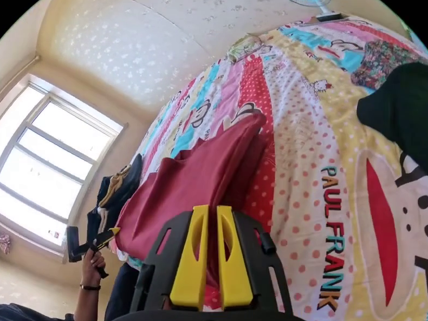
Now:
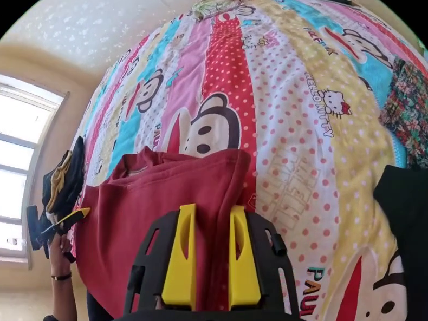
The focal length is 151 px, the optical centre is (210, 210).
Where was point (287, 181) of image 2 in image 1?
[294, 129]
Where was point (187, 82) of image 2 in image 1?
[227, 103]
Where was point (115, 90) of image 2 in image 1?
[171, 120]
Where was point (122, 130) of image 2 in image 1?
[179, 141]
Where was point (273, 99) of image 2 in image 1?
[282, 96]
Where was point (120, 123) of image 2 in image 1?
[177, 137]
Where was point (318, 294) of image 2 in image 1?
[339, 190]
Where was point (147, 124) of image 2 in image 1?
[199, 133]
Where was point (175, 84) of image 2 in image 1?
[220, 105]
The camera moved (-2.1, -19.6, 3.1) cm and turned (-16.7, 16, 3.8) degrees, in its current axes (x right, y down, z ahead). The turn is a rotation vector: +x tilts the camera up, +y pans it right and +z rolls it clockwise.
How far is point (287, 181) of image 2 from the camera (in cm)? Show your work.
In image 1: (294, 129)
Lens distortion: too large to triangulate
Depth ≈ 19.2 cm
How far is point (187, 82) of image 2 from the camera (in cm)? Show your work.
In image 1: (227, 103)
Lens distortion: too large to triangulate
Depth ≈ 32.3 cm
